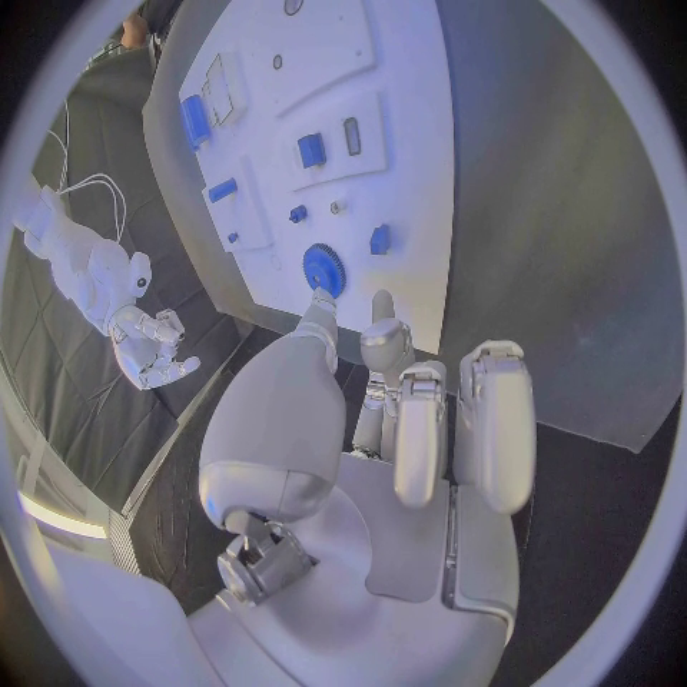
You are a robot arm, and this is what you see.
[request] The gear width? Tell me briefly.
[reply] About 5.7 centimetres.
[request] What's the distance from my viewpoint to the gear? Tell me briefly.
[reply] Depth: 21.3 centimetres.
